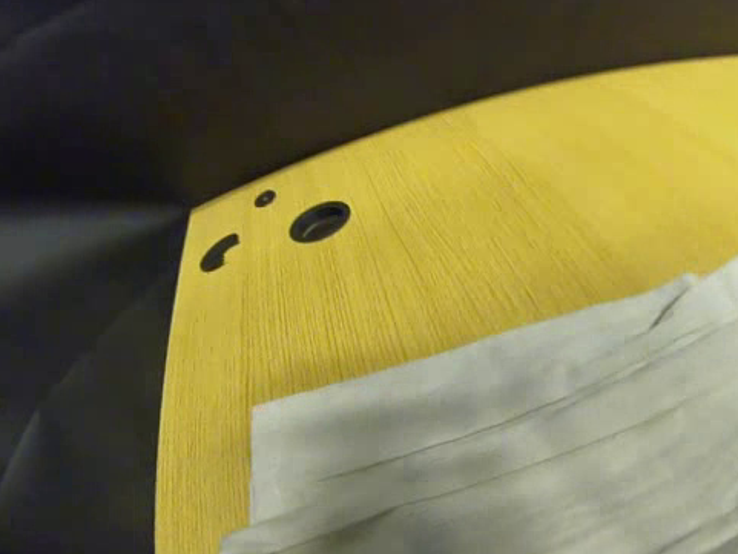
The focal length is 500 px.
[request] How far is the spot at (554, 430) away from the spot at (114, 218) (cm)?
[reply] about 43.6 cm
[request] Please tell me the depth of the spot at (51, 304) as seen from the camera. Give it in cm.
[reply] about 38.8 cm
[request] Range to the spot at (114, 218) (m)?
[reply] about 0.437 m
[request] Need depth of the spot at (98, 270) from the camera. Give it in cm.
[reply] about 42.5 cm
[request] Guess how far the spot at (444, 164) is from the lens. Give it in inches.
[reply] about 15.7 in
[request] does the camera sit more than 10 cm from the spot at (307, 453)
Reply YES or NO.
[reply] YES
